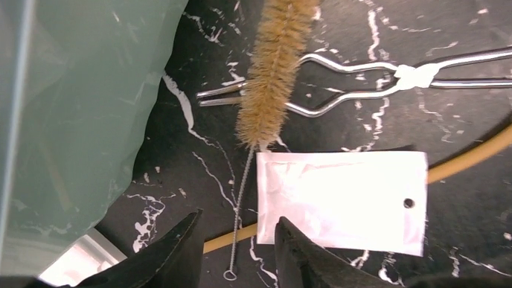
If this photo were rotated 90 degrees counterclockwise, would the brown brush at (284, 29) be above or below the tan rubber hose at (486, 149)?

below

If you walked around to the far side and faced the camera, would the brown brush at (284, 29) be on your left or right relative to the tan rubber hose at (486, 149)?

right

